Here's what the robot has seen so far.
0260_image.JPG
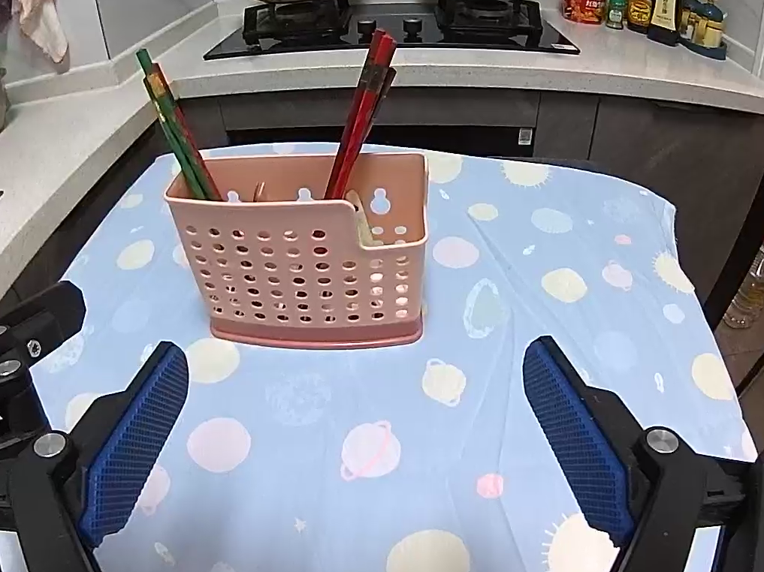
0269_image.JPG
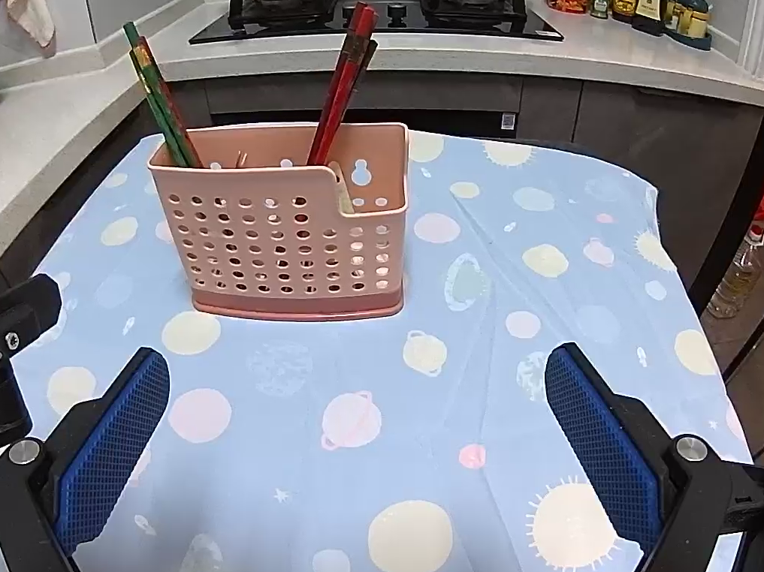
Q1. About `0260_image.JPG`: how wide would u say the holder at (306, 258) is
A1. 17.8 cm

